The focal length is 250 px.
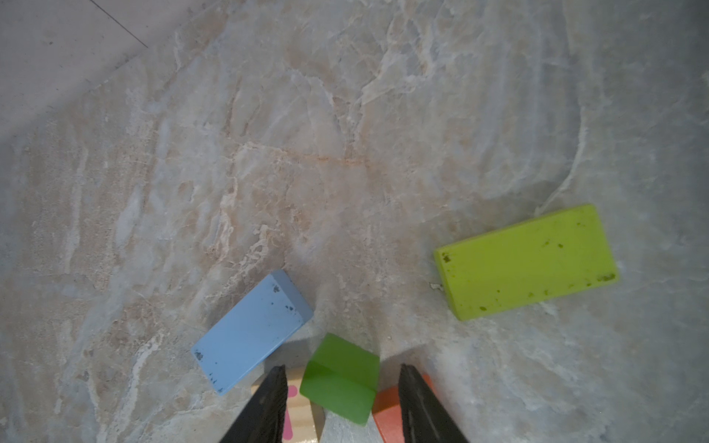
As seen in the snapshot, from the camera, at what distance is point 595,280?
0.10 meters

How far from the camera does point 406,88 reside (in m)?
0.12

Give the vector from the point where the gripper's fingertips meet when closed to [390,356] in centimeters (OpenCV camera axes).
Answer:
(2.6, 0.5, 3.2)

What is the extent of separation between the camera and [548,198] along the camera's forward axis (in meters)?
0.11

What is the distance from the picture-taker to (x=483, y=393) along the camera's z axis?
11.8 centimetres

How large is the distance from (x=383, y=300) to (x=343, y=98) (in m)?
0.10

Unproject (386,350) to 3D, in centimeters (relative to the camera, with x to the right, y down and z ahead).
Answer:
(2.3, 5.3, 12.6)

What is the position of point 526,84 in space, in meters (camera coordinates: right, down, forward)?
(0.085, -0.067, 0.114)

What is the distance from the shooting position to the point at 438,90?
0.12 metres

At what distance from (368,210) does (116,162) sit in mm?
165

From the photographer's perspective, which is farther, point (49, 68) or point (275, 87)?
point (49, 68)

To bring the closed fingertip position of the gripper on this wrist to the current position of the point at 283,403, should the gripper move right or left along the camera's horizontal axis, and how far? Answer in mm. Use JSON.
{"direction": "left", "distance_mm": 19}

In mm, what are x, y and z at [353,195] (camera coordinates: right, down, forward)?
(6, -21, 130)

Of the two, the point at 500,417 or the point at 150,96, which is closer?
the point at 500,417

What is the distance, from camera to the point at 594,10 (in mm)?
109

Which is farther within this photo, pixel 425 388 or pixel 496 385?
pixel 496 385

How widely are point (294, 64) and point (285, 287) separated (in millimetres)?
113

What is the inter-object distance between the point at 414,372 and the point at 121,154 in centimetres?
20.4

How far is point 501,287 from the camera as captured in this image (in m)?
0.10

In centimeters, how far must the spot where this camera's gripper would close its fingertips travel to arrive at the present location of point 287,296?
4.4

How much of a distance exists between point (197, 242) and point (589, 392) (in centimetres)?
20.8

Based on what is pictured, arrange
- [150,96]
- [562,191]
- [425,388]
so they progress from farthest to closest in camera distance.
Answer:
[150,96] > [562,191] > [425,388]

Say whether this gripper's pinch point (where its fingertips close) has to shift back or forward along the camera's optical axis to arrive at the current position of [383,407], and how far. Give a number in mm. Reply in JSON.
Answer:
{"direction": "forward", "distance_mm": 19}

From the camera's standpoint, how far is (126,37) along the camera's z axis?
0.17 meters

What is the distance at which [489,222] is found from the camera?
0.12 m

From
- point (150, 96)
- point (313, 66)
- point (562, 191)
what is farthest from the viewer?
point (150, 96)

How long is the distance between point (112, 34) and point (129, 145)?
7.2cm
